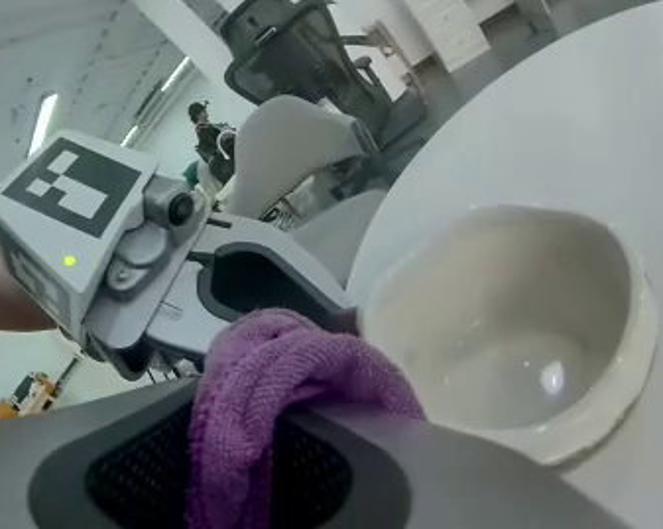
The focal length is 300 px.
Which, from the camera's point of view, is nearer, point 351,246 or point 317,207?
point 351,246

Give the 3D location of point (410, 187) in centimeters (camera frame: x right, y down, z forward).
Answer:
(8.0, -7.4, 30.0)

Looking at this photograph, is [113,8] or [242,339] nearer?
[242,339]

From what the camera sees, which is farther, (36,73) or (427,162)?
(36,73)

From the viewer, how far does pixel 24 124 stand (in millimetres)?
1925

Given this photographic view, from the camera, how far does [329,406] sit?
0.093 metres

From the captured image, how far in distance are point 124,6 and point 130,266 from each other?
382.4 centimetres

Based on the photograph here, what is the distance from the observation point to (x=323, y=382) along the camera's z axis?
3.74 inches

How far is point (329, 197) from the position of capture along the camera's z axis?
2.080 metres

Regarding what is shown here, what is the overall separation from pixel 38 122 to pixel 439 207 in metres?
3.803

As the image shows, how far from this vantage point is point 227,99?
286.6 centimetres

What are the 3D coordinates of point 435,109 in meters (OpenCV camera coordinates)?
(0.774, -1.041, 1.977)

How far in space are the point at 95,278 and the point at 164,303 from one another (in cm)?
3.8

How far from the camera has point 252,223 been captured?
178 millimetres

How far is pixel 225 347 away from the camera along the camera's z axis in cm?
9.2

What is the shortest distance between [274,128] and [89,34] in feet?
10.175

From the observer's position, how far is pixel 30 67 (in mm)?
1455
